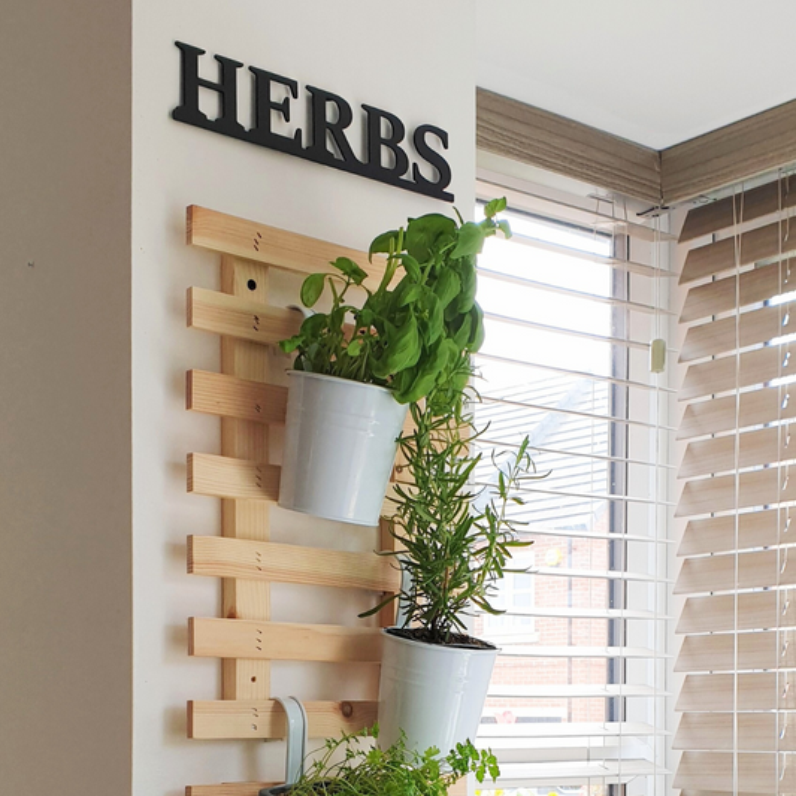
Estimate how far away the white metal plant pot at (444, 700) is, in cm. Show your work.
Edges: (410, 629), (410, 750)
True span ~ 12.6 cm
Span in the image = 750 - 629 = 121 px
Focal length ~ 2060 px
Distance from the camera = focal length * true span / span in the image = 2060 * 12.6 / 121 = 214.5 cm
